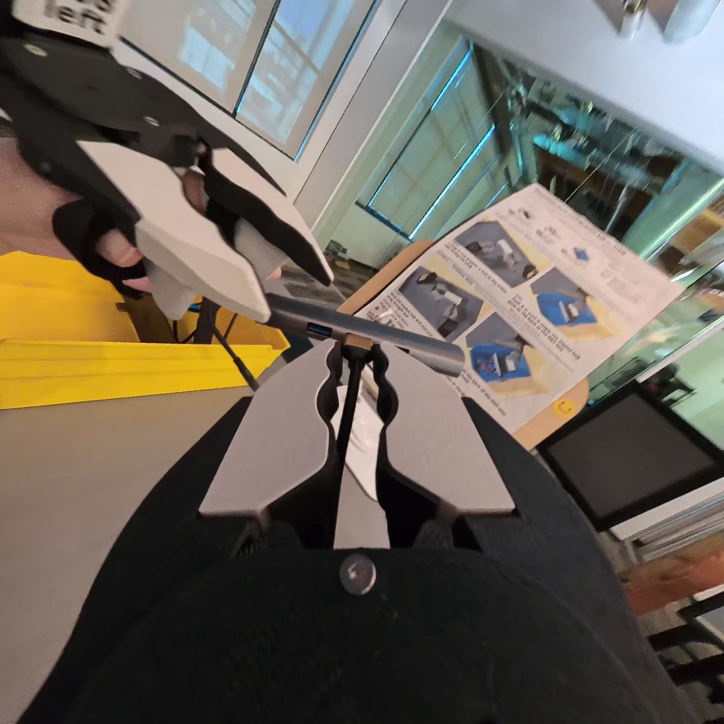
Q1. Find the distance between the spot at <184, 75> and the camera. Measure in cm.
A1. 216.2 centimeters

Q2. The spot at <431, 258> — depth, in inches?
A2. 18.8 inches

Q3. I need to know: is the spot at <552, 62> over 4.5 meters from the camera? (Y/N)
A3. N

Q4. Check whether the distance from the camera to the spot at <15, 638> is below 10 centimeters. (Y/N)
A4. N

